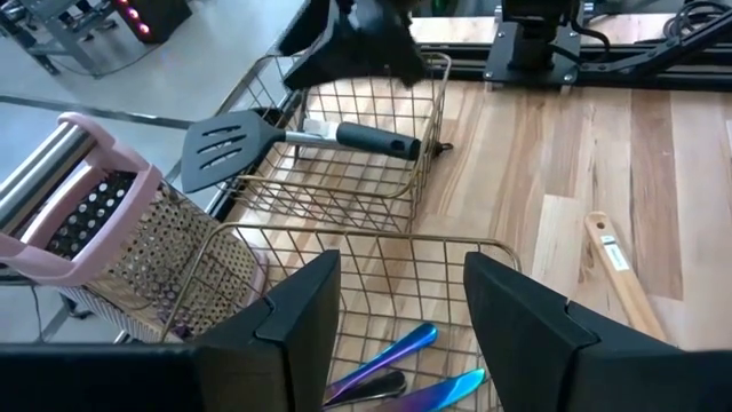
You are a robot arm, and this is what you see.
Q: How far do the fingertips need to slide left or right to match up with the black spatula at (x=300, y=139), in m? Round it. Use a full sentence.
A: I need to move sideways to line up with the black spatula at (x=300, y=139), and the move is 0.09 metres to the left.
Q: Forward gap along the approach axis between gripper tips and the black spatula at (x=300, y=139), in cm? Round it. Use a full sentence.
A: The forward offset of the black spatula at (x=300, y=139) from the gripper's fingertips along the gripper's pointing direction is 35 centimetres.
